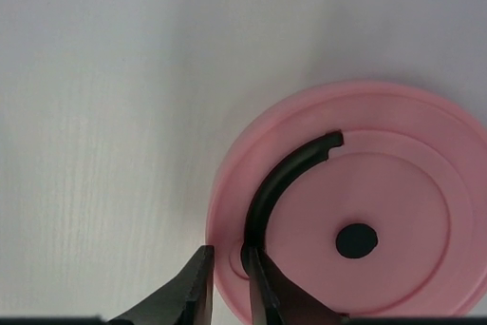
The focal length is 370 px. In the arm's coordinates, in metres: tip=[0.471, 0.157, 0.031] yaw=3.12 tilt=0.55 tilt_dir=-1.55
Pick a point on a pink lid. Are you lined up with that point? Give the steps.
Pink lid: pixel (413, 197)
Where the gripper would land: (230, 248)
Offset right in the image ≈ 0.075 m
Offset up in the image ≈ 0.020 m
Image right, in the arm's axes = (cos(yaw), sin(yaw)) = (cos(3.12), sin(3.12)) = (-1.000, 0.022)
Image up, in the arm's axes = (-sin(yaw), cos(yaw)) = (-0.022, -1.000)
Move = offset right × image right + offset up × image up = 0.075 × (-1.000, 0.022) + 0.020 × (-0.022, -1.000) = (-0.075, -0.018) m
New position = tip + move = (0.471, 0.157) + (-0.075, -0.018) = (0.396, 0.139) m
Length of the move = √((-0.075)² + (-0.018)²) = 0.077 m
Lined up (within 0.02 m)? 0.077 ≥ 0.02, so no
